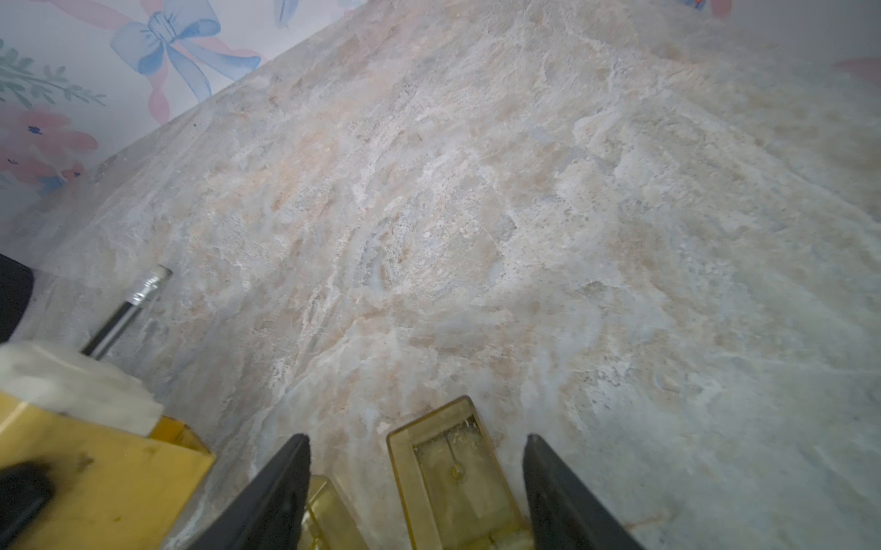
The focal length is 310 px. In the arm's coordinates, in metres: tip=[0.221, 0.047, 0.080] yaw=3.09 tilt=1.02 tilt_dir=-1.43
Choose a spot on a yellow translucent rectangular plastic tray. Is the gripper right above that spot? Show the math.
Yellow translucent rectangular plastic tray: at (448, 475)
Spot straight below the gripper: (465, 458)
Gap right in the picture ~ -0.010 m
Gap up in the picture ~ -0.008 m
Picture right, in the arm's axes = (cos(yaw), sin(yaw)) = (cos(3.09), sin(3.09)) = (-0.999, 0.052)
Picture up, in the arm's axes = (-sin(yaw), cos(yaw)) = (-0.052, -0.999)
Move = gap right * picture right + gap up * picture up = -0.010 * (-0.999, 0.052) + (-0.008) * (-0.052, -0.999) = (0.010, 0.007) m
New position = tip + move = (0.221, 0.047) + (0.010, 0.007) = (0.231, 0.054) m
Length of the move = sqrt(0.010**2 + 0.007**2) = 0.012 m
Lined up (within 0.02 m)? 0.012 < 0.02, so yes
